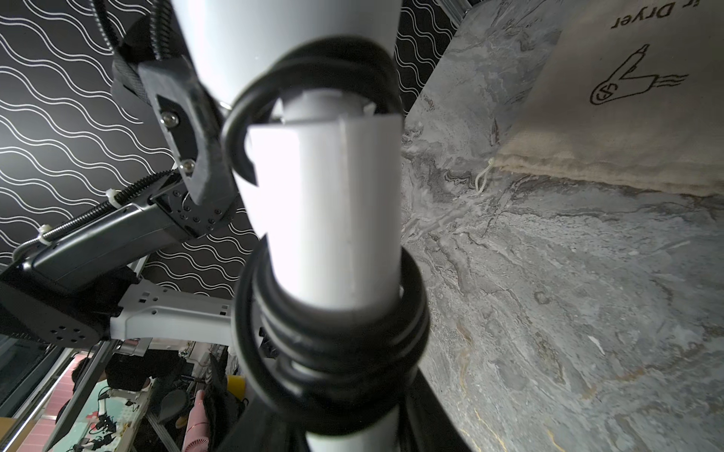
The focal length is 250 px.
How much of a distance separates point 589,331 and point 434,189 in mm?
280

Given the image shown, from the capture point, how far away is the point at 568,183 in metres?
0.276

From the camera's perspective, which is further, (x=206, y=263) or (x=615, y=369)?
(x=206, y=263)

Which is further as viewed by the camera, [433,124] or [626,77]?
[433,124]

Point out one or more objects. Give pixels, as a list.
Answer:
- black cord [333,332]

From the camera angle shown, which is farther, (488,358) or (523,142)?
(523,142)

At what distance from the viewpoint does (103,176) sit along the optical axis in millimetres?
521

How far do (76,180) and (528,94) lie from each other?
829mm

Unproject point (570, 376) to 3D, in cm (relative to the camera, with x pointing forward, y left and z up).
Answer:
(21.6, -18.8, -12.4)

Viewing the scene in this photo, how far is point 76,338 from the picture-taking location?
292 millimetres

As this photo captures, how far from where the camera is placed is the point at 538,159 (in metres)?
0.314

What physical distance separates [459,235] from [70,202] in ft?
2.447

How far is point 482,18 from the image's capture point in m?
0.548

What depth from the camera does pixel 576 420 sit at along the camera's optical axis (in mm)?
203

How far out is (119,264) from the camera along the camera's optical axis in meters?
0.274

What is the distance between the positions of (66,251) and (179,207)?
4.86 inches

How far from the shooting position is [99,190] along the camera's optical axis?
1.723 ft

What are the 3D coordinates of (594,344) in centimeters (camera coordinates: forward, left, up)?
(21.3, -20.5, -9.7)
